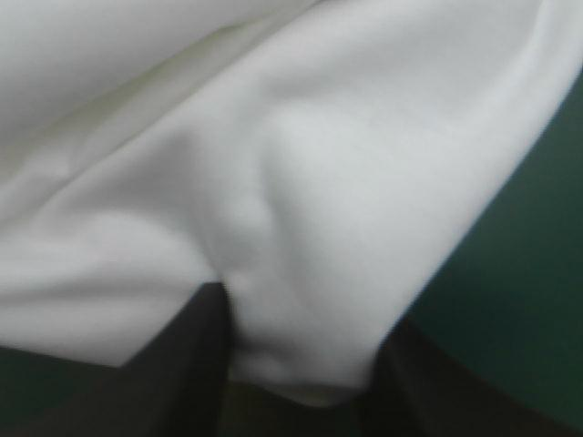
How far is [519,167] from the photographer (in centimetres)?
11.3

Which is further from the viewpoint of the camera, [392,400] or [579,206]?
[579,206]

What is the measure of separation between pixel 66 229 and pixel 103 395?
6.5 centimetres

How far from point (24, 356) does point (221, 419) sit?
6.0 cm

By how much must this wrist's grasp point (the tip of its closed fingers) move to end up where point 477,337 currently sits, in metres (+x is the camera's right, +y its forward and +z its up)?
(0.049, 0.001, -0.006)

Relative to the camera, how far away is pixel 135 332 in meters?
0.119

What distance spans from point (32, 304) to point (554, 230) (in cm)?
13.6

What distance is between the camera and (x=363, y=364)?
99 millimetres

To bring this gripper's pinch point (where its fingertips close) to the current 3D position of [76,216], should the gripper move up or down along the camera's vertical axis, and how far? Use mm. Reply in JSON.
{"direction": "up", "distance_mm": 26}

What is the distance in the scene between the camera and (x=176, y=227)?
12.2cm

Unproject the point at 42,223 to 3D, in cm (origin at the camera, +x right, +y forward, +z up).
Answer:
(-6.6, 12.2, -0.7)

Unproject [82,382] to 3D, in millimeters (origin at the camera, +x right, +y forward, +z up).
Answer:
(-59, 130, -54)

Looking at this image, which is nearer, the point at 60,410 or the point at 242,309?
the point at 60,410

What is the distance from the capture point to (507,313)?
4.70 inches

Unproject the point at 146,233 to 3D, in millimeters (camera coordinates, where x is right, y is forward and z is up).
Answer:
(-38, 122, -10)

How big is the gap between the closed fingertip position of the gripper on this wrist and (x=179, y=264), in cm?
3.3

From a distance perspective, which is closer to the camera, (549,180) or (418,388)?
(418,388)

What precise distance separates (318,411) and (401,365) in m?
0.059

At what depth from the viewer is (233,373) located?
0.121m

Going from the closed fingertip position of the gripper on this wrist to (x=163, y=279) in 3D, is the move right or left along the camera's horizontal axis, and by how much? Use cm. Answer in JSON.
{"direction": "left", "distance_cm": 3.4}

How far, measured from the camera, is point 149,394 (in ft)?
0.226

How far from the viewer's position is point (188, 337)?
8.8 cm

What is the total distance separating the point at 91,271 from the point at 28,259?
0.018 m

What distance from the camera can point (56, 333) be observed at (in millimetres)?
120

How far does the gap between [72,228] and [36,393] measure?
52 millimetres
